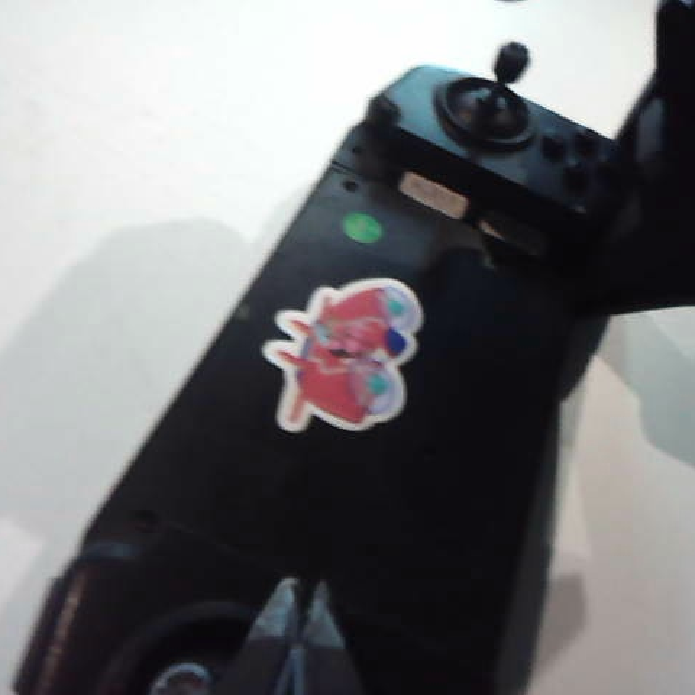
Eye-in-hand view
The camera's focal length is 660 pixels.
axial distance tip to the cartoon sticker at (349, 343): 2.8 inches
